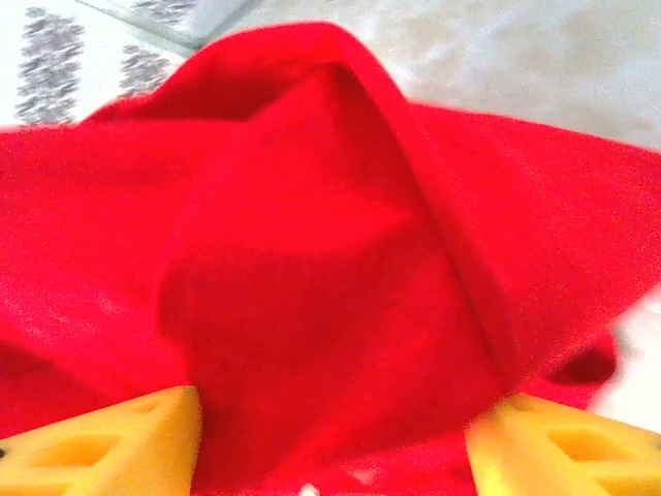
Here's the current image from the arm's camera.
Find the distance between the point at (468,103) and the point at (632,412).
[a] 215 millimeters [b] 411 millimeters
a
Less than 640 millimeters from the camera: is that where the point at (468,103) is?
[a] Yes [b] No
a
What is the distance between the camera and the point at (518,447)?
[a] 36 millimeters [b] 134 millimeters [c] 69 millimeters [d] 259 millimeters
c
From where the camera stands, is the point at (171,70) or the point at (428,78) closer?
[a] the point at (171,70) [b] the point at (428,78)
b
Which is the closer of the two, the point at (577,56) or the point at (64,49)?
[a] the point at (577,56) [b] the point at (64,49)
a
How much distance lies between the point at (64,49) and the point at (518,447), point to point?
[a] 1919 millimeters [b] 513 millimeters [c] 1236 millimeters [d] 797 millimeters
d
What depth does the camera see the point at (632,412) at?
[a] 205 millimeters [b] 97 millimeters
a
